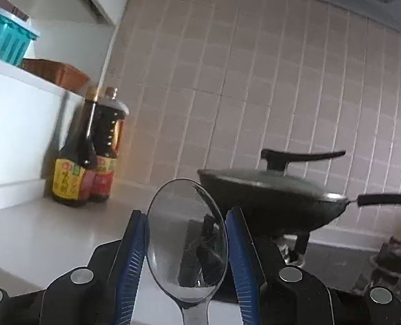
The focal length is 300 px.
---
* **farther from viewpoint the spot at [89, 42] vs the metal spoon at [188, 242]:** the spot at [89, 42]
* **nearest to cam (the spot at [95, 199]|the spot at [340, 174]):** the spot at [95, 199]
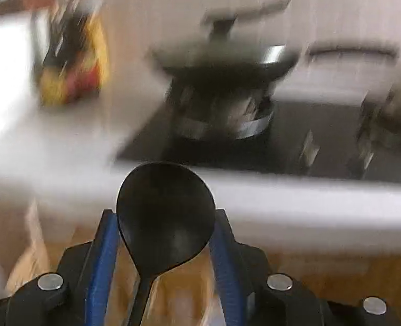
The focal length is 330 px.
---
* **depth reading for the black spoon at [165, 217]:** 12.2 centimeters
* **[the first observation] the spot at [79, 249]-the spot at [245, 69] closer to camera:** the spot at [79, 249]
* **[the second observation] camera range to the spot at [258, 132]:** 64.2 centimeters
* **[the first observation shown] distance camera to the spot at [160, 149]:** 88.6 centimeters
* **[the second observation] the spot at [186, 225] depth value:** 12.1 centimeters
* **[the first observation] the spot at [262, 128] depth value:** 88.2 centimeters
